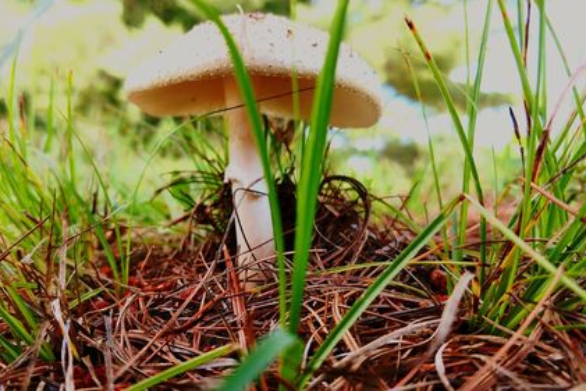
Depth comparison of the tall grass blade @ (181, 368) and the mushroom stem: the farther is the mushroom stem.
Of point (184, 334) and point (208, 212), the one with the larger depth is point (208, 212).
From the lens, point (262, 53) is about 30.1 cm away.
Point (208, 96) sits 40.0 cm from the camera.
